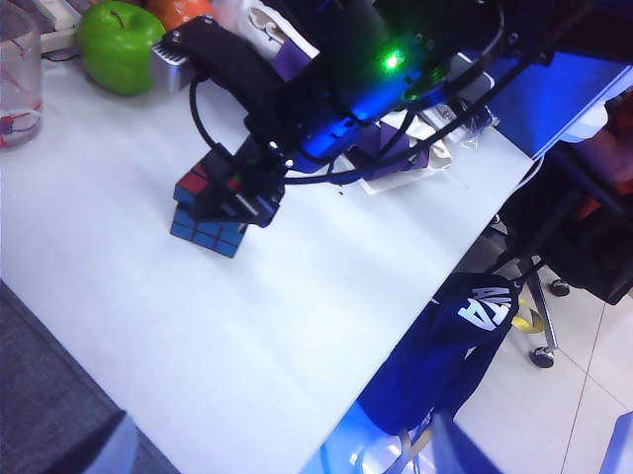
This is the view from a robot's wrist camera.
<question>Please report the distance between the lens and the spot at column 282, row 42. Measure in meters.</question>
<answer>0.476 m</answer>
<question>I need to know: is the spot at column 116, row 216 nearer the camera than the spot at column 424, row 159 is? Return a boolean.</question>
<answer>True</answer>
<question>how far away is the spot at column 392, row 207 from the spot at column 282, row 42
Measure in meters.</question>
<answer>0.214 m</answer>
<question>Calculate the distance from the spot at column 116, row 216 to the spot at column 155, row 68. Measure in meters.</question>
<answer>0.139 m</answer>
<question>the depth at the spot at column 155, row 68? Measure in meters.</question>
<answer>0.282 m</answer>
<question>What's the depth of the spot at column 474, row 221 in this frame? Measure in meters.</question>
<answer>0.563 m</answer>
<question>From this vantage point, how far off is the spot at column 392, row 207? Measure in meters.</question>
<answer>0.515 m</answer>
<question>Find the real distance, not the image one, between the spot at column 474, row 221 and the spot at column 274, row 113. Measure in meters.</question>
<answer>0.357 m</answer>
